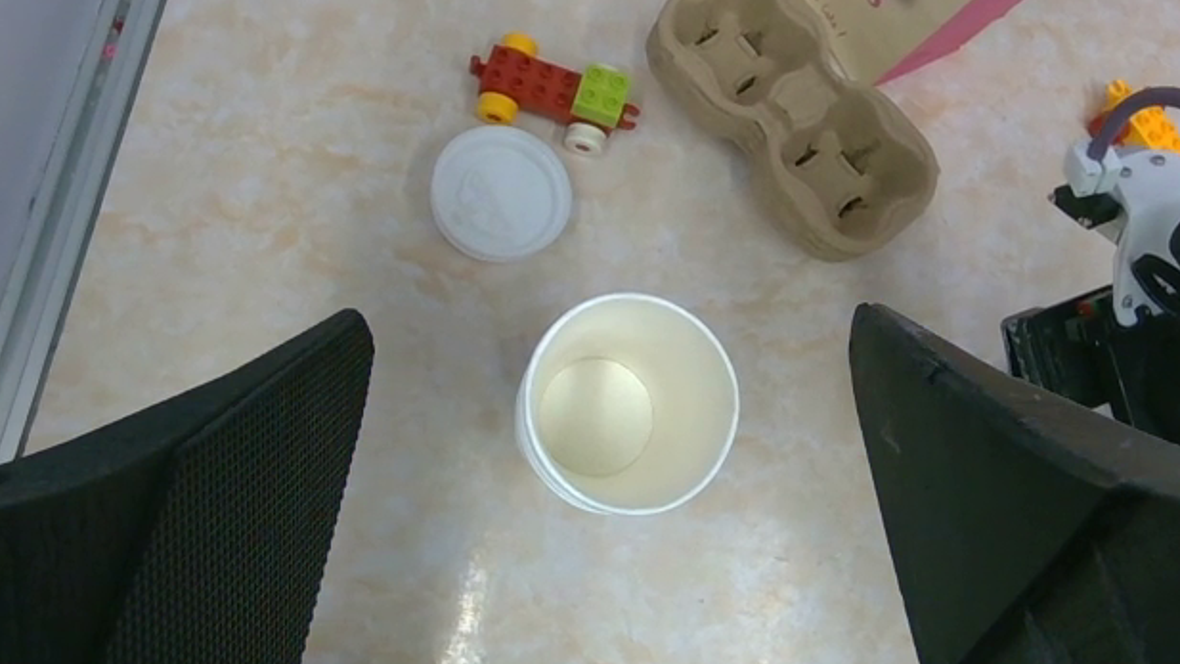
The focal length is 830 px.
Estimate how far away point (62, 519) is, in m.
0.066
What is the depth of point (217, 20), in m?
0.564
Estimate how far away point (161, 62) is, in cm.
54.8
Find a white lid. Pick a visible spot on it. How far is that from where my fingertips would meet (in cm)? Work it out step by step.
Where the fingertips would meet: at (610, 326), depth ≈ 14.9 cm
White lid: at (503, 194), depth ≈ 54.5 cm
Forward = object depth - fingertip depth = 54.5 - 14.9 = 39.6 cm
Right of the fingertips ≈ -7.0 cm
Down from the fingertips ≈ -3.5 cm
Distance = sqrt(forward^2 + right^2 + down^2) = sqrt(39.6^2 + (-7.0)^2 + (-3.5)^2) = 40.4 cm
